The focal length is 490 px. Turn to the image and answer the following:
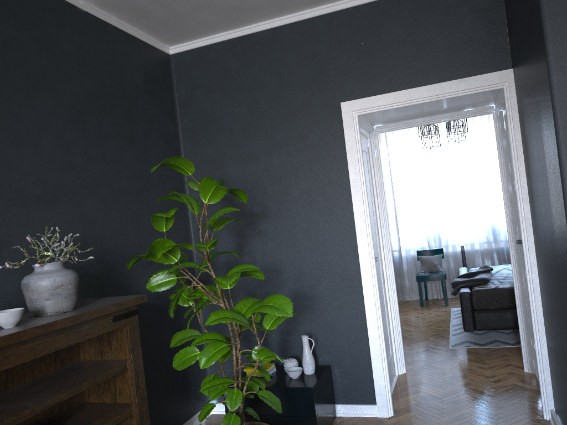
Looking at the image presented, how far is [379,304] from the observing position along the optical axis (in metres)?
3.52

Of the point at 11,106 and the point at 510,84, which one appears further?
the point at 510,84

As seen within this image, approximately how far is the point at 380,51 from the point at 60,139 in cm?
219

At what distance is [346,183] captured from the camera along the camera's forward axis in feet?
11.7

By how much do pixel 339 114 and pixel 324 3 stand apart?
2.63 feet

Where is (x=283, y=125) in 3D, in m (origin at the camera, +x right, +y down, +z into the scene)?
(0.00, -0.72, 3.73)

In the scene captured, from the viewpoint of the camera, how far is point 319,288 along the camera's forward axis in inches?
145

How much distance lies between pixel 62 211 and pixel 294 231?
1.65 meters

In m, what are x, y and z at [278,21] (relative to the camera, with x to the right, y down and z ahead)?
(-0.04, -1.50, 3.70)

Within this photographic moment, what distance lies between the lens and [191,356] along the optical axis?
2838 mm

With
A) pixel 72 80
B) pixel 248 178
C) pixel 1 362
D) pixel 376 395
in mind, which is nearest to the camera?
pixel 1 362

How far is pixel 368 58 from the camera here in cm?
350

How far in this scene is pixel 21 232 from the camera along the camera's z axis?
97.3 inches

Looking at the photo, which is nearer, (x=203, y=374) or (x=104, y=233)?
(x=104, y=233)

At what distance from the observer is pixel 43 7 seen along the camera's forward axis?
9.12 feet

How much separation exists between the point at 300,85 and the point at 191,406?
2563 mm

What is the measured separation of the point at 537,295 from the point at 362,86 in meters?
1.83

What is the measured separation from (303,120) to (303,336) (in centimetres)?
158

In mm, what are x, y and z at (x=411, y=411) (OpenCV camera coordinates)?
(924, 1383, 3541)

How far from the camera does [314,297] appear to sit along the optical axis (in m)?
3.69

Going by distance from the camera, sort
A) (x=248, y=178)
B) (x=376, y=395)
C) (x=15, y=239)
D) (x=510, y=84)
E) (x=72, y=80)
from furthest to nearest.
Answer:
(x=248, y=178)
(x=376, y=395)
(x=510, y=84)
(x=72, y=80)
(x=15, y=239)

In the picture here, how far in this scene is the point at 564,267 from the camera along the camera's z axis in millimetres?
2286

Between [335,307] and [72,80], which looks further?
[335,307]
